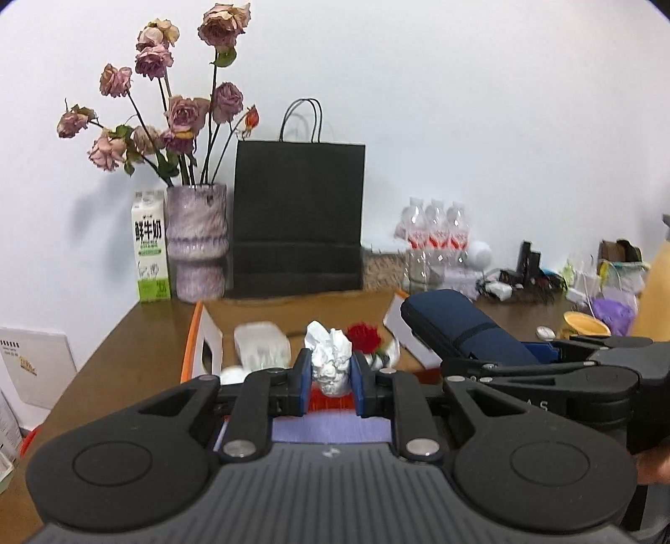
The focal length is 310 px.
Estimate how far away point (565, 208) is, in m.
0.836
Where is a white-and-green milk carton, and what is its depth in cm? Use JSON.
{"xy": [150, 247], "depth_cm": 57.3}
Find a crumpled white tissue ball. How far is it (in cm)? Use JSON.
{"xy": [331, 360], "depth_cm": 13.9}
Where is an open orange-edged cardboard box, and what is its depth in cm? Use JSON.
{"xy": [200, 343], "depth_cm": 35.5}
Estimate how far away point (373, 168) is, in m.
0.704
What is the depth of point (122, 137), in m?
0.426
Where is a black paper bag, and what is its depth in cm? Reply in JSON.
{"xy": [297, 217], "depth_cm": 60.2}
